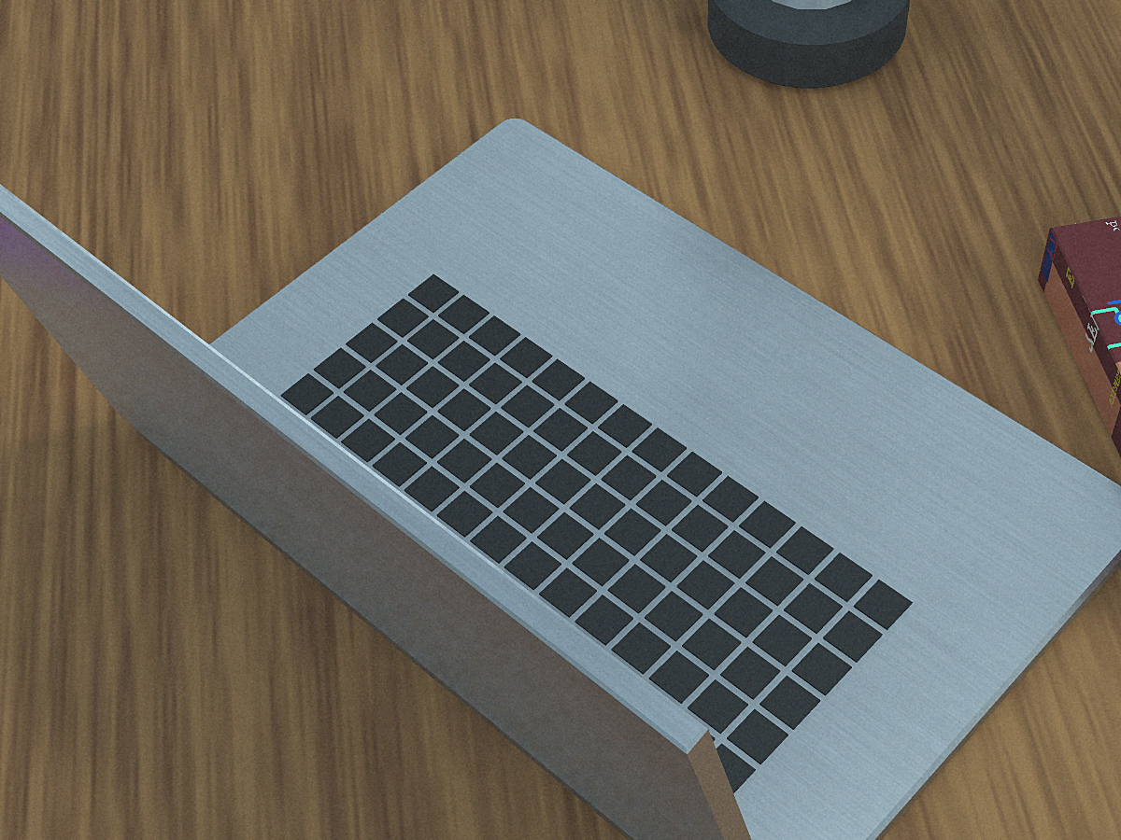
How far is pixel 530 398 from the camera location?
779 mm

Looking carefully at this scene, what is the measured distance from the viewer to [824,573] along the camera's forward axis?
2.355 ft

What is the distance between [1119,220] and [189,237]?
1.384 ft

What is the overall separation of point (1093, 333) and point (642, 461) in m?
0.196

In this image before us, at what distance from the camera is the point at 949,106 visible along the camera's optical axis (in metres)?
0.895

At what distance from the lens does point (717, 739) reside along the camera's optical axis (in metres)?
0.677

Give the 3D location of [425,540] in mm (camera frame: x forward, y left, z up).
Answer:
(479, 35, -32)

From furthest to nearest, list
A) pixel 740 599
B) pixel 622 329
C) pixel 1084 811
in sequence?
pixel 622 329
pixel 740 599
pixel 1084 811

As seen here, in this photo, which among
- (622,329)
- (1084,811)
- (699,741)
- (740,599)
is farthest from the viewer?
(622,329)

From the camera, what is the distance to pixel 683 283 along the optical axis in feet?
2.678

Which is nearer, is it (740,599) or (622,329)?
(740,599)

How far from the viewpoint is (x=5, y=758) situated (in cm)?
69.9

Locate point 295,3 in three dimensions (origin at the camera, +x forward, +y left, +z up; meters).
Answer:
(0.967, 0.139, 0.219)

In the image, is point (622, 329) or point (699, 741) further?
point (622, 329)

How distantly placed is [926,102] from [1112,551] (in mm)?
276

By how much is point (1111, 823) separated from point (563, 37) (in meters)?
0.481

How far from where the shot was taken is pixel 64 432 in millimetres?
796

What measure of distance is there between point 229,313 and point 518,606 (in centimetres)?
40.6

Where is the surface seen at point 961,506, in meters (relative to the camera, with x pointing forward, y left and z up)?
(0.736, -0.160, -0.035)

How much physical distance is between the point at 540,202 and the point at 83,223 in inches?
8.59

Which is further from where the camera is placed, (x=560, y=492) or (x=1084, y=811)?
(x=560, y=492)

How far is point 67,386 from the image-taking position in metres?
0.811

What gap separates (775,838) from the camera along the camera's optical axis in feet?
2.138
